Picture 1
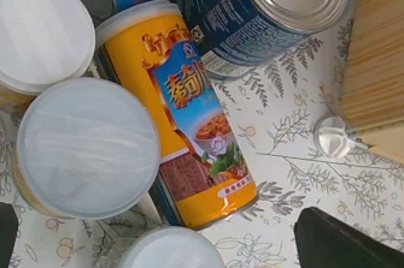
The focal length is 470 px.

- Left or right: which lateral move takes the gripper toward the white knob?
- Right
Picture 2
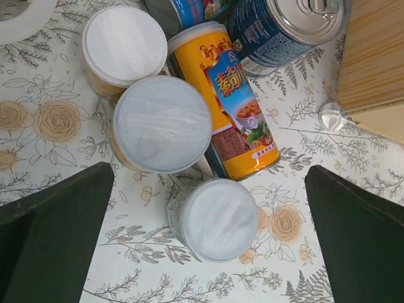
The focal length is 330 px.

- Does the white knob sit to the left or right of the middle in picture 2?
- Right
